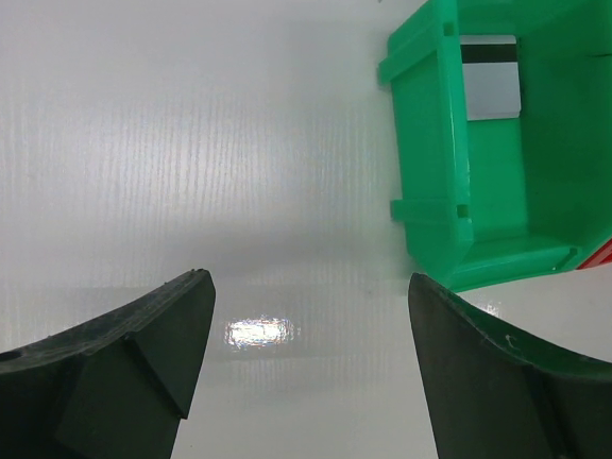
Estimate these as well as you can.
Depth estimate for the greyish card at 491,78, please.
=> 28.2 centimeters
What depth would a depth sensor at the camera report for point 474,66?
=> 27.9 centimeters
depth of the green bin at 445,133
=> 20.3 centimeters
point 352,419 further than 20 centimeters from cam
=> Yes
